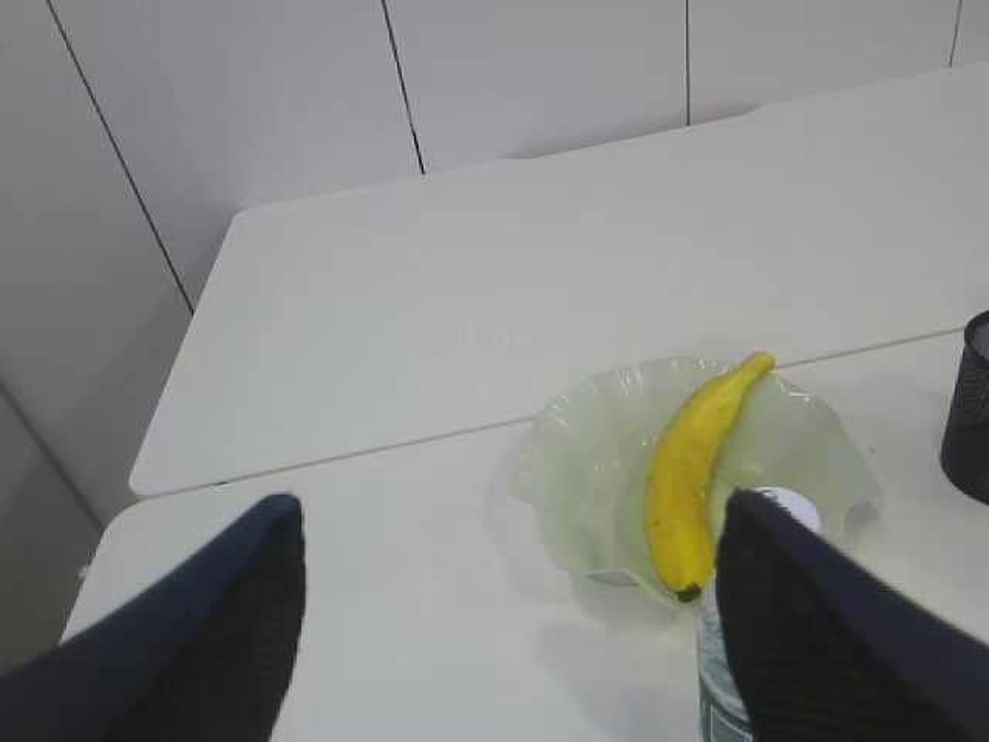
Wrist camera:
The bottle at (722, 710) is the target. How far do I shift sideways and vertically to align? Answer: 95mm to the right and 193mm down
how much do we shift the wrist sideways to center the fingers on the banana at (682, 544) Answer: 101mm to the right
How much further along its pointing direction must the tool tip go to reach the level of the banana at (682, 544)? Answer: 260mm
